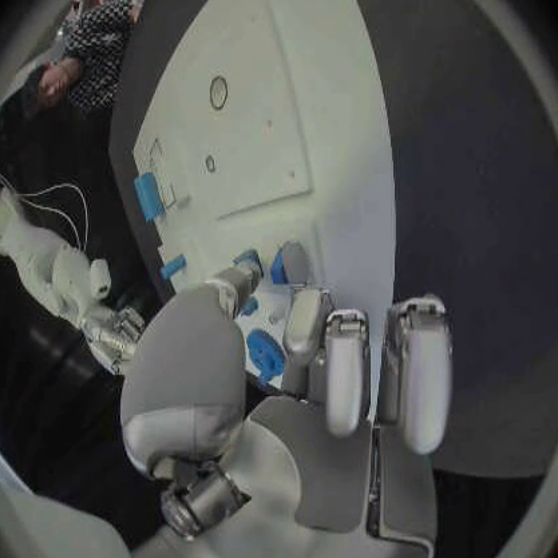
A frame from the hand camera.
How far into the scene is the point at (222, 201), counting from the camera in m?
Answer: 0.155
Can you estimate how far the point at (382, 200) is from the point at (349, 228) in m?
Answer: 0.024
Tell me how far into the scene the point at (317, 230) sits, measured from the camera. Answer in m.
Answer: 0.119
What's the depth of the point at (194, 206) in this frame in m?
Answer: 0.193
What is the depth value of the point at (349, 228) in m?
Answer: 0.106
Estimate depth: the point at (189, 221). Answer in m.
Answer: 0.213
